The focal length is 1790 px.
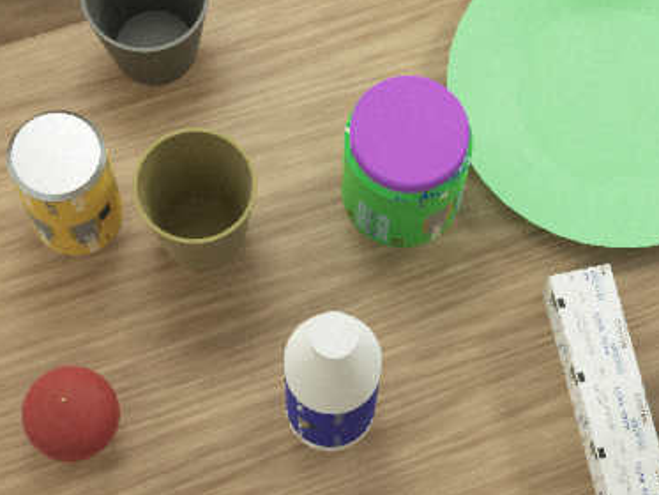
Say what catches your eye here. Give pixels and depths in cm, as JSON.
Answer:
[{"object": "cup", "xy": [196, 195], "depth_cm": 132.7}, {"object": "jar", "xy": [405, 161], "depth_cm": 121.3}]

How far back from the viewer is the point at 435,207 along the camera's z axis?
125.0 centimetres

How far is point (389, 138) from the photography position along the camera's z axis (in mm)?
1218

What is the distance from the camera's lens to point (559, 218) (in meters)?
1.316

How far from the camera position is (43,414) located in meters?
1.222

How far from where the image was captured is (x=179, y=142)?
1.252 m

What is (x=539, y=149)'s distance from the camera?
1.347 metres

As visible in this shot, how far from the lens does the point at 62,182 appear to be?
1208 millimetres

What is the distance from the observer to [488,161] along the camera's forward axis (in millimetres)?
1329
